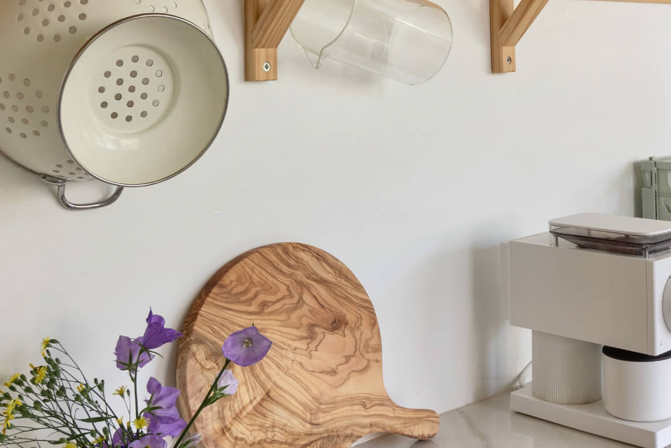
<question>Find the depth of the white coffee grinder near (608, 324).</question>
<answer>1.70 meters</answer>
<question>What's the distance to the spot at pixel (386, 0) from the camera position?</question>
<answer>1.58 meters</answer>
<question>Distance from camera to the spot at pixel (609, 103): does it exceed 3 meters? True or false?</question>
<answer>false</answer>
<question>What distance is the spot at pixel (549, 443) from the camera at?</question>
<answer>1.72 meters</answer>
